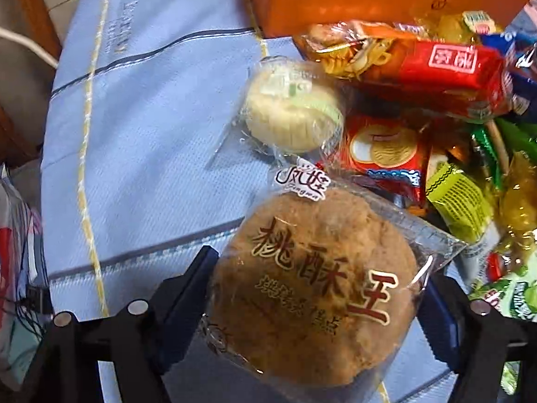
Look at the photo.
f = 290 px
What width must the gripper clear to close on the pale round pastry?
[A] 6.0 centimetres [B] 8.9 centimetres

A

Farther one, the wrapped walnut cookie or the blue tabletop cloth?
[A] the blue tabletop cloth [B] the wrapped walnut cookie

A

Guess how far the pale round pastry is from the lens.
[A] 15.5 centimetres [B] 37.7 centimetres [C] 9.9 centimetres [D] 24.1 centimetres

A

